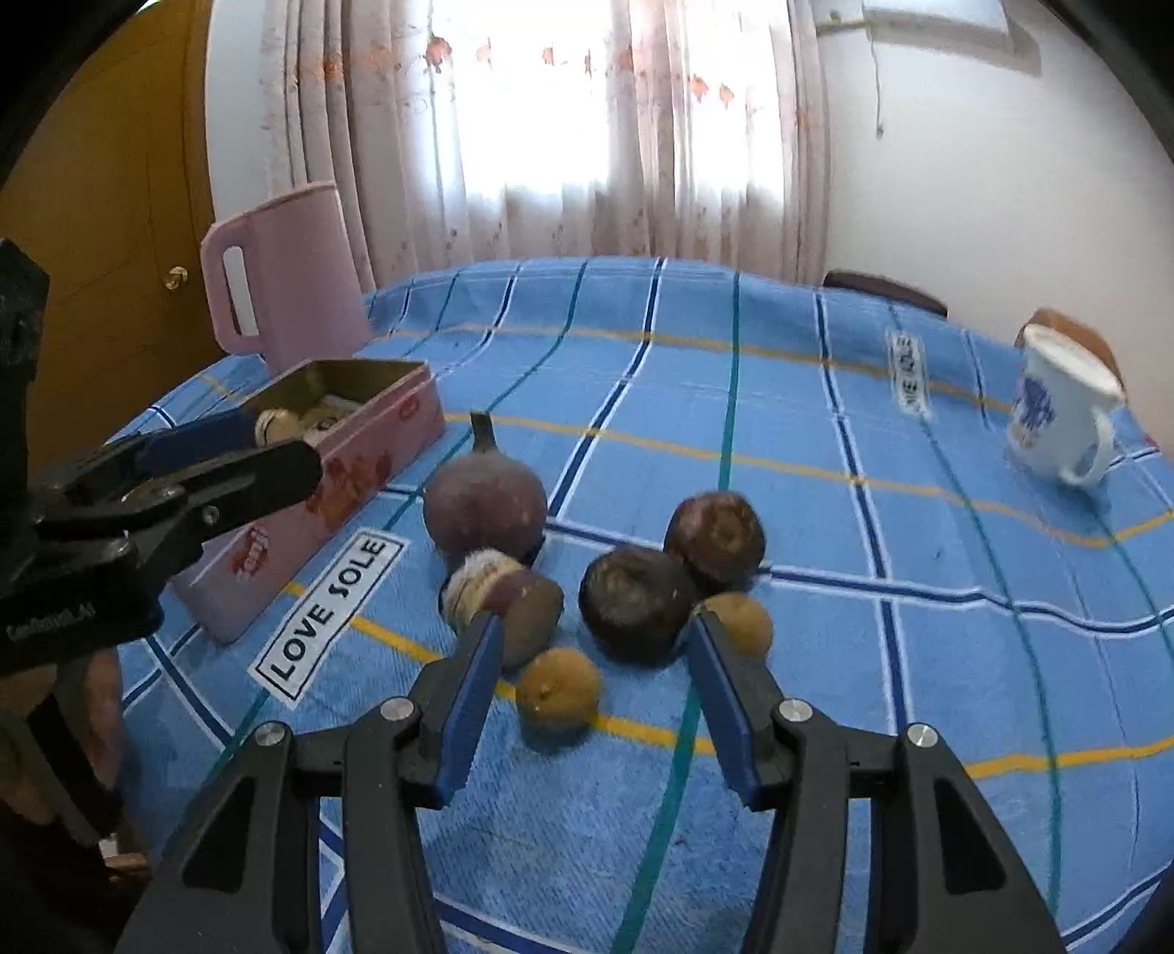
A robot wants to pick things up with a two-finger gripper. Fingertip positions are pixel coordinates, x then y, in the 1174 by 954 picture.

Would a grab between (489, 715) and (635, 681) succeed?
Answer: Yes

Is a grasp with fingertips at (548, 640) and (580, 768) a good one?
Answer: No

